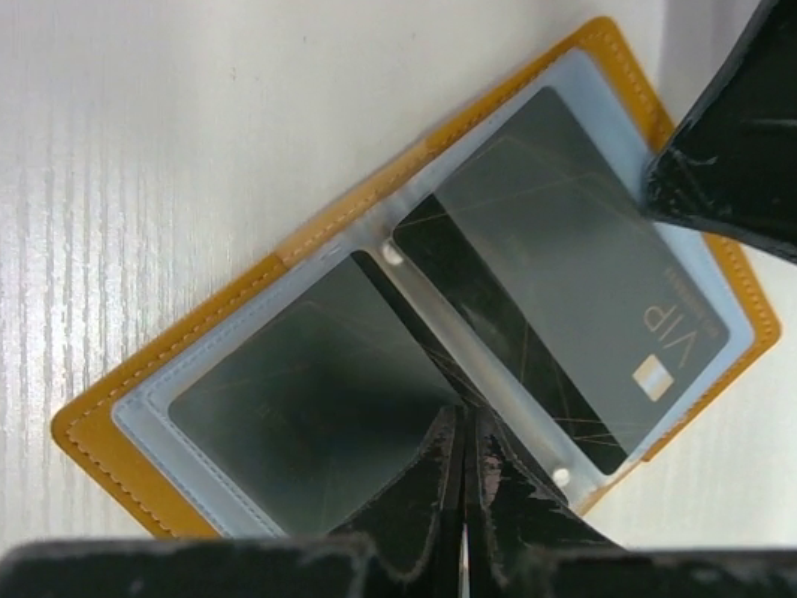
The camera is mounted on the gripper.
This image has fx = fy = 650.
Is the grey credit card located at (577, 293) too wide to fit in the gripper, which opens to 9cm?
nope
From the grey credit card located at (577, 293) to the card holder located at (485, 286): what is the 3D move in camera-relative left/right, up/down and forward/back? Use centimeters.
left 2.3cm, up 0.1cm, back 0.8cm
